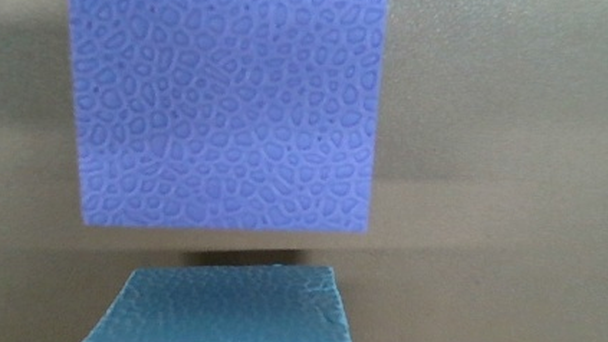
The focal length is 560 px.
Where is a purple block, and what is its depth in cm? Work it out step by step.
Position in the image: (229, 40)
Edges: (74, 72), (379, 80)
Size in pixels = √((379 - 74)² + (80 - 72)²) = 305 px
Real size ≈ 5.9 cm
Depth = focal length × real size / size in pixels = 560 × 5.9 / 305 = 10.8 cm
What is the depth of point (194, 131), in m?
0.110
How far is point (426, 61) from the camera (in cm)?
16.3
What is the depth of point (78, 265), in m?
0.183
